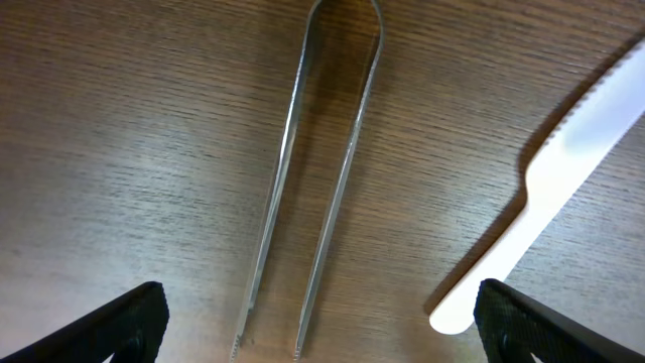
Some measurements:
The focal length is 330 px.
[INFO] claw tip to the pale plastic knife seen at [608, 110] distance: 114 mm
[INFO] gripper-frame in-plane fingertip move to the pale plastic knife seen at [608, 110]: 97 mm to the right / 46 mm up
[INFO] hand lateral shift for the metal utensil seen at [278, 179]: 18 mm to the left
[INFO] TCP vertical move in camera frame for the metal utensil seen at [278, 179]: up
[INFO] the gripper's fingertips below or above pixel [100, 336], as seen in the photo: above
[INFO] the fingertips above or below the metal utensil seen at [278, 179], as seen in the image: below
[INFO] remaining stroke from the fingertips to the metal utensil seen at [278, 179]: 54 mm
